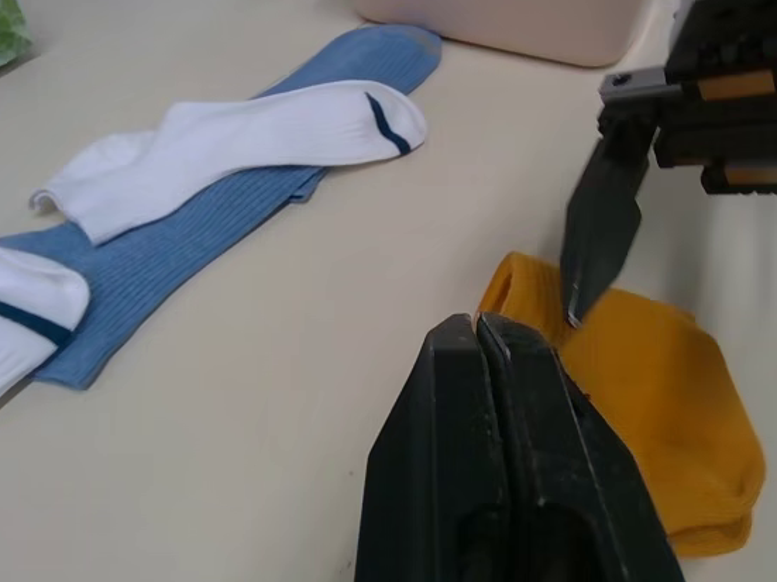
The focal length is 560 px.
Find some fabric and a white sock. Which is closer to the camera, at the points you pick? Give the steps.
Fabric: at (673, 417), depth ~ 18.9 cm
White sock: at (129, 179), depth ~ 28.3 cm
Depths: 18.9 < 28.3
Closer: fabric
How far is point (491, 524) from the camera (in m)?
0.06
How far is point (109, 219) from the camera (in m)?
0.27
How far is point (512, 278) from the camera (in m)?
0.20
